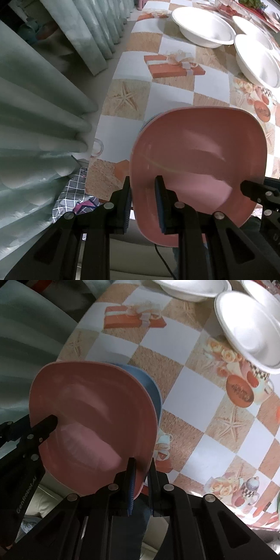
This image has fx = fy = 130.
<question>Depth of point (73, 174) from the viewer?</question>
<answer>623 millimetres.</answer>
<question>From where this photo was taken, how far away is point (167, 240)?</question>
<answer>118 millimetres.</answer>
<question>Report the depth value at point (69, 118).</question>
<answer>540 millimetres.</answer>
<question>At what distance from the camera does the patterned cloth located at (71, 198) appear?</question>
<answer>461 millimetres.</answer>
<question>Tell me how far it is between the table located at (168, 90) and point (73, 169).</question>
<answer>642 millimetres.</answer>
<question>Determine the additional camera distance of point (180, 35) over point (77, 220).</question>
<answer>123 millimetres.</answer>
